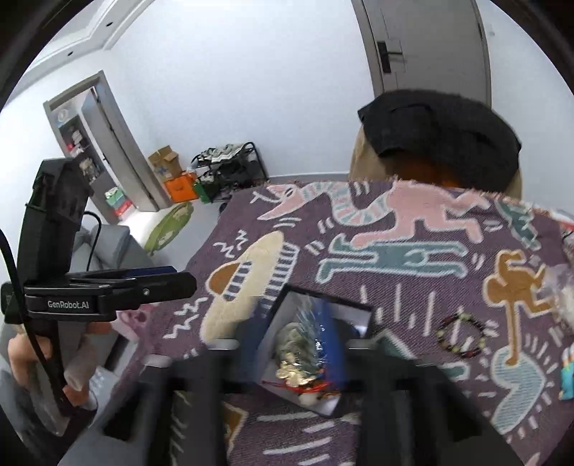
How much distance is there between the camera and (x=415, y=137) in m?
0.425

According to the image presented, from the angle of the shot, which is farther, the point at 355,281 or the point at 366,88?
the point at 366,88

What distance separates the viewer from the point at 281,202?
45.2cm

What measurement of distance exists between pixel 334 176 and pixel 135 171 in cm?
232.5

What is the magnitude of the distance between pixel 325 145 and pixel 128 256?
1.640m

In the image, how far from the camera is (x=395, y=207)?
0.355m

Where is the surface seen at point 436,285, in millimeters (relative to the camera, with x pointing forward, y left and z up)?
(244, -193, -51)

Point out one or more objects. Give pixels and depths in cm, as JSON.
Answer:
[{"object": "black jewelry box", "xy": [362, 308], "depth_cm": 20.4}, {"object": "blanket", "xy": [413, 222], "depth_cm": 32.8}]

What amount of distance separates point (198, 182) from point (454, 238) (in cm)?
218.1

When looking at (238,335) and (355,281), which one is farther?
(355,281)

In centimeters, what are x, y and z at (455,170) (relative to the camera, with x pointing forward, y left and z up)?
(42.0, -41.8, 19.2)

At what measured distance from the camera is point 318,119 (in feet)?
4.637

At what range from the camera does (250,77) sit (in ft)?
4.169

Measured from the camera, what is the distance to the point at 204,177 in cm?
192.3

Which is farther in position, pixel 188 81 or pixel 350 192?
pixel 188 81

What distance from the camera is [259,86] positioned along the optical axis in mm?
1316

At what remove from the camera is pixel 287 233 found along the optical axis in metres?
0.391

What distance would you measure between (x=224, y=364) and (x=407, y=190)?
1.293ft
